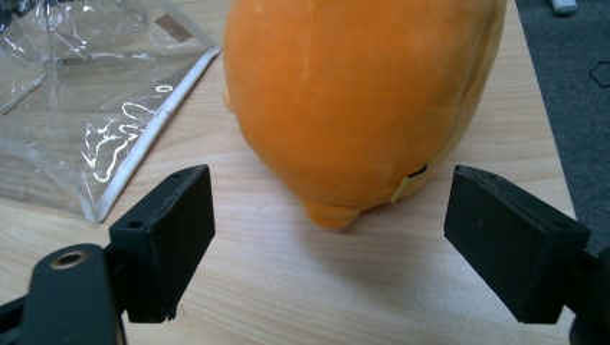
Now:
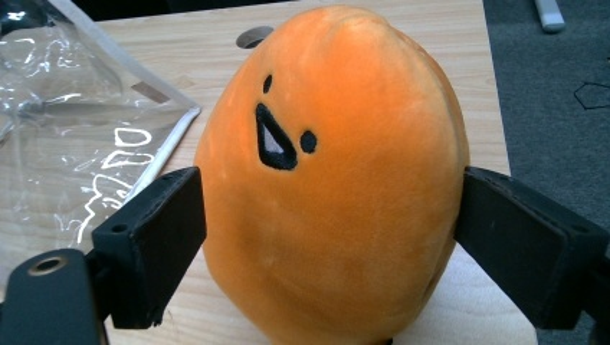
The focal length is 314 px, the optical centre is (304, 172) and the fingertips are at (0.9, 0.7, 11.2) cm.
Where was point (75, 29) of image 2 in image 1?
out of view
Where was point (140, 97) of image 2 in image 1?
[162, 33]
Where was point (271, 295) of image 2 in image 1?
[307, 117]
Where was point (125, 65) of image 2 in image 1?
[155, 2]
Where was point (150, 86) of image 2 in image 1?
[173, 19]
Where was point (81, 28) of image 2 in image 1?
out of view
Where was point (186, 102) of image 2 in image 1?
[207, 42]
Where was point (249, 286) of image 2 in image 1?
[284, 118]
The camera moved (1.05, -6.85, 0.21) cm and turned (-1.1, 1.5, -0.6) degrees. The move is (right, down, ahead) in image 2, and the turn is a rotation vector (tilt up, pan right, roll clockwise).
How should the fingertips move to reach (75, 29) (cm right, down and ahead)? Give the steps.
Match in image 1: out of view, so can't triangulate
Depth by eye ≈ 24.6 cm
Right of the camera ≈ -18.2 cm
Down from the camera ≈ -11.3 cm
Offset = (right, down, depth) - fingertips = (-18.2, -11.3, 24.6) - (0.9, 0.7, 11.2) = (-19.1, -12.0, 13.4) cm
Between the fingers? no
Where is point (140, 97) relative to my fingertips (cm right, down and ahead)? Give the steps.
Match in image 1: (162, 33)
Lens distortion: small
Corrected for the turn = (162, 33) rotated by (1.1, -1.5, 0.6) degrees = (152, 22)
Parallax in y = 22 - 97 = -75 px
Pixels from centre = 22 - 172 = -150 px
Depth = (focal length × move down - pixels from centre × move ahead) / parallax = (314 × (-6.85) - (-150) × 0.21) / (-75) = (-2150.9 - (-31.5)) / (-75) = -2119.4 / (-75) = 28.3 cm
Right of the camera = (x - centre x) × depth / focal length = (140 - 304) × 28.3 / 314 = -14.8 cm
Down from the camera = (y - centre y) × depth / focal length = (97 - 172) × 28.3 / 314 = -6.8 cm
Offset = (right, down, depth) - fingertips = (-14.8, -6.8, 28.3) - (0.9, 0.7, 11.2) = (-15.7, -7.5, 17.1) cm
Between the fingers? no
